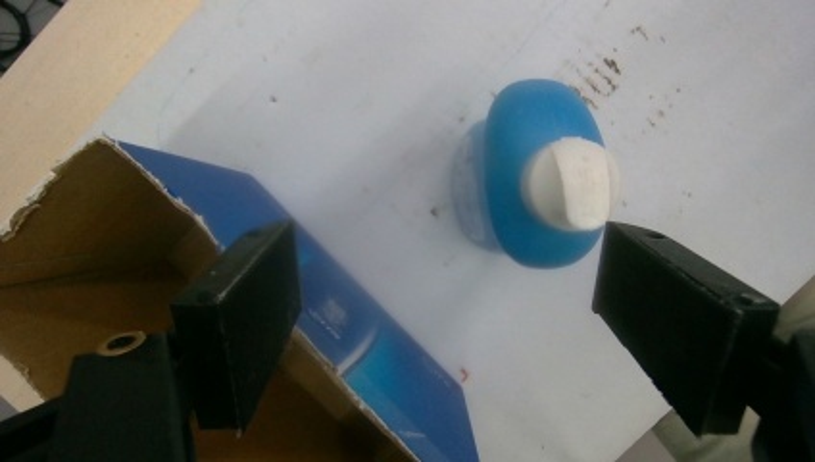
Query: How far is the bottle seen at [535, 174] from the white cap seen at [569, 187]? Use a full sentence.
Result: Taking depth into account, the bottle seen at [535, 174] and the white cap seen at [569, 187] are 1.4 cm apart.
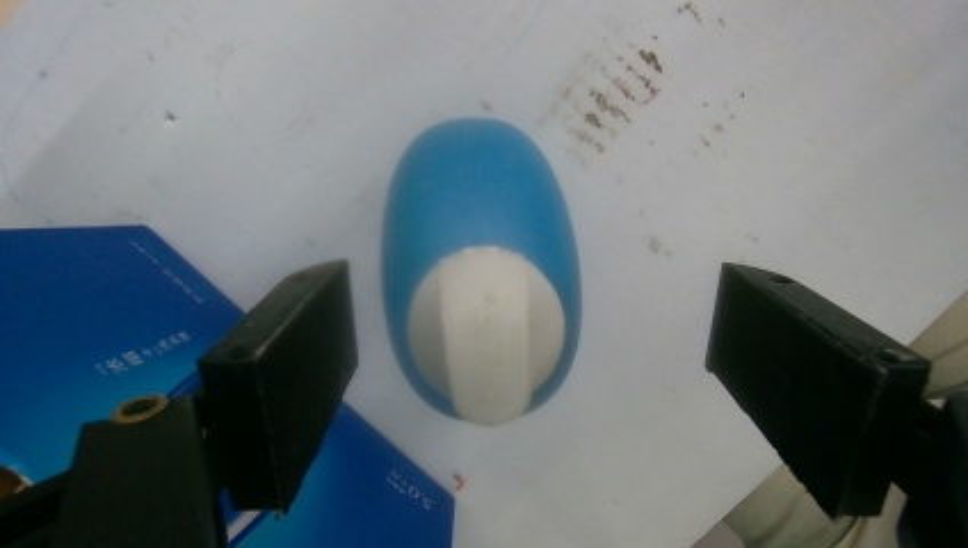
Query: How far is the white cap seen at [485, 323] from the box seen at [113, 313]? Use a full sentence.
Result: Taking depth into account, the white cap seen at [485, 323] and the box seen at [113, 313] are 18.8 cm apart.
